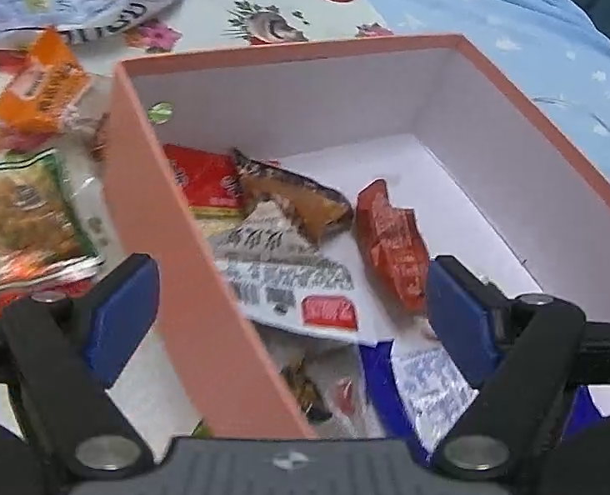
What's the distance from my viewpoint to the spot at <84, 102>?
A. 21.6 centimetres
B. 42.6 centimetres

B. 42.6 centimetres

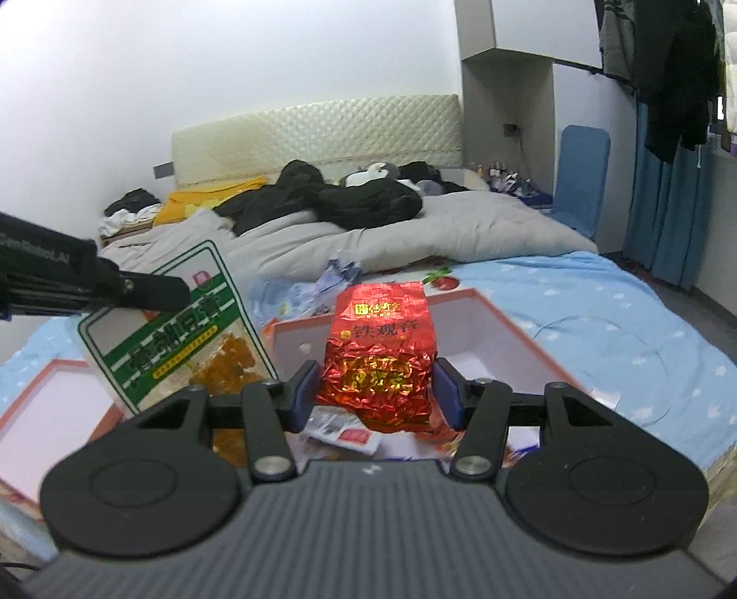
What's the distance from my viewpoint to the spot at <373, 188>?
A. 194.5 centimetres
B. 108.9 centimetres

B. 108.9 centimetres

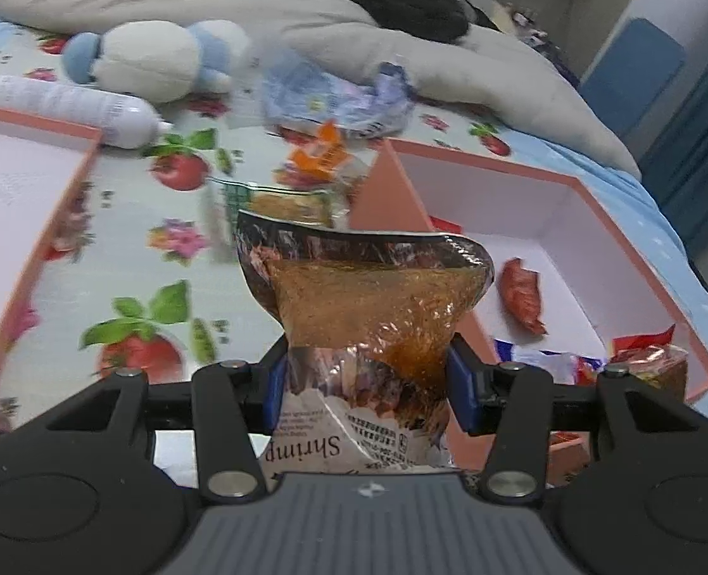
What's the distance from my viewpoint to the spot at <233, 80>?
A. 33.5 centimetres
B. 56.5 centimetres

B. 56.5 centimetres

